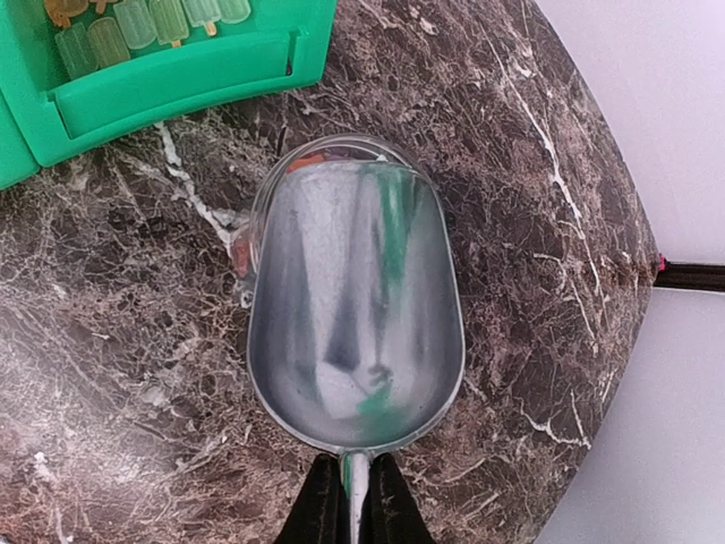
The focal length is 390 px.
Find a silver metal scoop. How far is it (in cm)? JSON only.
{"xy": [356, 351], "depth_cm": 10.1}
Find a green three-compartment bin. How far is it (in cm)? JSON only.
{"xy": [57, 116], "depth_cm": 9.7}
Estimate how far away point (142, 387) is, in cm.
16.6
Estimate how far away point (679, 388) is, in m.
0.38
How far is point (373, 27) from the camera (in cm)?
21.6
